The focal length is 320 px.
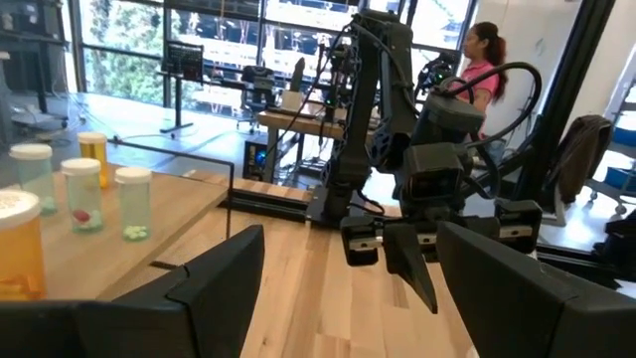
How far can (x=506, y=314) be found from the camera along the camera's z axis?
0.073m

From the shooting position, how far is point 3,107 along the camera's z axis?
107.38 inches

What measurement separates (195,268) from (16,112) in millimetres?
4241

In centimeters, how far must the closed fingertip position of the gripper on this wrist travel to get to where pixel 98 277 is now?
21.8

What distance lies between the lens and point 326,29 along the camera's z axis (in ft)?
11.644

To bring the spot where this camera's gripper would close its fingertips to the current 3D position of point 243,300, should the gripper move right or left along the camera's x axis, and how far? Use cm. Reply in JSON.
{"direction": "left", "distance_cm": 3.1}

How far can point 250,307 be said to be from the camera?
0.092 m

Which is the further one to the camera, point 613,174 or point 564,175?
point 613,174

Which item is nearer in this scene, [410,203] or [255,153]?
[410,203]

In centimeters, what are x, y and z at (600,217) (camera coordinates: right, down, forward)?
(287.5, 36.3, 327.4)

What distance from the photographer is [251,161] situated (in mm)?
2539

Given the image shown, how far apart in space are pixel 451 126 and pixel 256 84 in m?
3.492

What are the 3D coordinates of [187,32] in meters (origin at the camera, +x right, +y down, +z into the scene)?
(-1.540, -1.719, 3.669)

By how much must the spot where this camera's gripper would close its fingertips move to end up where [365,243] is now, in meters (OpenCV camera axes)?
(0.034, 0.042, 0.215)

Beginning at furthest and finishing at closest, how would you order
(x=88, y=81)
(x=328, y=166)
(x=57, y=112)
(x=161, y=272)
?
1. (x=88, y=81)
2. (x=57, y=112)
3. (x=328, y=166)
4. (x=161, y=272)

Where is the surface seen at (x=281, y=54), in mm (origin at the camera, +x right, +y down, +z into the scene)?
(-451, -1453, 3652)

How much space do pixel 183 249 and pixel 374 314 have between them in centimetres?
32.0

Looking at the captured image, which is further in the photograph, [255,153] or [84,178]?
[255,153]

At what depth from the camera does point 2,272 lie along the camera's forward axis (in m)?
0.184

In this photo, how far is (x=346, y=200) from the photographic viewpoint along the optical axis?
0.674 metres

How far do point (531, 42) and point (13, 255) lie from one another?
14.356ft

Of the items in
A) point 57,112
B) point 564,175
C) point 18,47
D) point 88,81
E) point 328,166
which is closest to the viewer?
point 328,166

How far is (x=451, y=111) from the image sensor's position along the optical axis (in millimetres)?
327

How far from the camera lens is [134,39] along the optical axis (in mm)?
3788

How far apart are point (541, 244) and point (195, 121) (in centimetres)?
387.2

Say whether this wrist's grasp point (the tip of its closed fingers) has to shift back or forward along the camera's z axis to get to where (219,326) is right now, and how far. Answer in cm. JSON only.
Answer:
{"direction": "back", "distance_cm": 3.8}

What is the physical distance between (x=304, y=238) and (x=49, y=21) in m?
4.245
